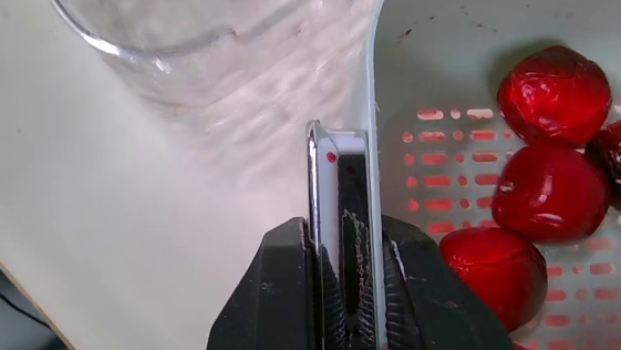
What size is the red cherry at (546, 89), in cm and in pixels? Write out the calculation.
Real span ≈ 3.2 cm
Opposite edges: (518, 64), (595, 133)
Apparent span = √((595 - 518)² + (133 - 64)²) = 103 px
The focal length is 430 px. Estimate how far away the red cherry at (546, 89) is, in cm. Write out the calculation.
Distance = focal length · real span / apparent span = 430 · 3.2 / 103 = 13.4 cm
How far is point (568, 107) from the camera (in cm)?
12.8
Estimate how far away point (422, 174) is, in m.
0.14
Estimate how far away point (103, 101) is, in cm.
22.5
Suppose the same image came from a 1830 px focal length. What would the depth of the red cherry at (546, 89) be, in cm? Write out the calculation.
Distance = focal length · real span / apparent span = 1830 · 3.2 / 103 = 56.9 cm
